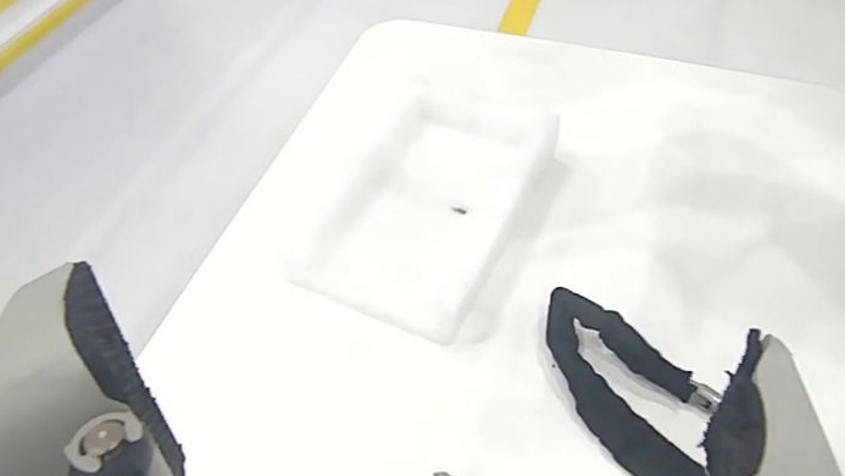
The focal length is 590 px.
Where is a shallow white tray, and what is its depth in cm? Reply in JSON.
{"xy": [411, 236], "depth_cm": 51.8}
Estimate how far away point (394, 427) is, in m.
0.420
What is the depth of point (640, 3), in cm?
201.9
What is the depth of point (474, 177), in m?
0.560
